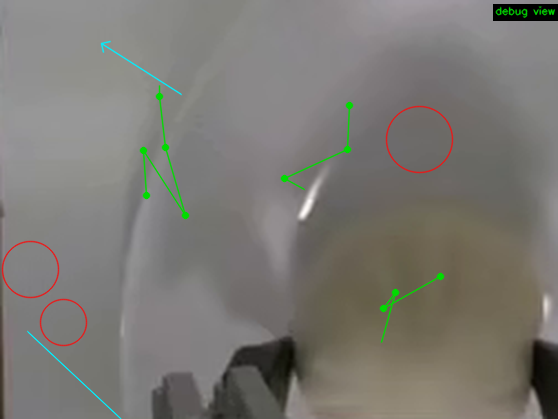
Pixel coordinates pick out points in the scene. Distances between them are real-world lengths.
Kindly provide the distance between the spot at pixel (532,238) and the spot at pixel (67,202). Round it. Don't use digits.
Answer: Sixteen centimetres.
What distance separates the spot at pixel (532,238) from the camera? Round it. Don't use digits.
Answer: Twenty-four centimetres.
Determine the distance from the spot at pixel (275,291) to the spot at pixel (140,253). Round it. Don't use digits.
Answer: Five centimetres.
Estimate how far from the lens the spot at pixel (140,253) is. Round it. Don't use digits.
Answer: Twenty-four centimetres.
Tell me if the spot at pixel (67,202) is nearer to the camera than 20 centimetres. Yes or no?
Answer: No.
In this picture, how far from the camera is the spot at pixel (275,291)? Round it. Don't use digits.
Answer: Twenty-five centimetres.
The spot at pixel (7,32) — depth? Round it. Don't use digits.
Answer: Twenty-six centimetres.
